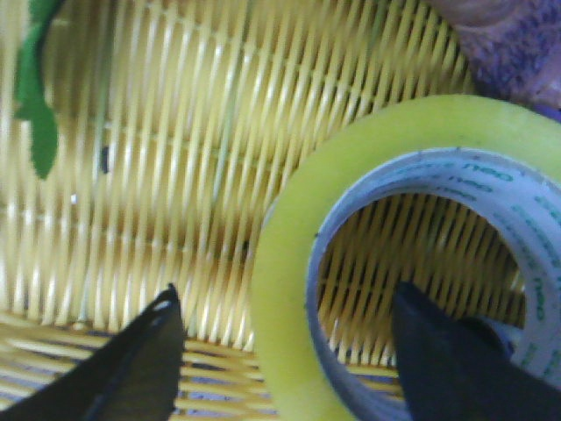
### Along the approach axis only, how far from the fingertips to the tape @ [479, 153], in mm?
That'd be 24 millimeters.

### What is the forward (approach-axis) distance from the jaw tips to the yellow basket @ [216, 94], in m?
I'd say 0.067 meters.

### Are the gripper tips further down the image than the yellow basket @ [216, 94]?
Yes.

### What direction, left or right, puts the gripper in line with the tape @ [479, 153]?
Hmm, right.

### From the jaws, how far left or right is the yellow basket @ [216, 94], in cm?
It comes to 2.5 centimeters left.

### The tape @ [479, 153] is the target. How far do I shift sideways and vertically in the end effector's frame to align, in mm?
Go 57 millimeters right and 40 millimeters up.

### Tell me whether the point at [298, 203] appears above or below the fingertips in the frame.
In the frame, the point at [298, 203] is above the fingertips.

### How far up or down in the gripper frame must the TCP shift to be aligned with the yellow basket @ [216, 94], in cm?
Go 5.2 centimeters up.

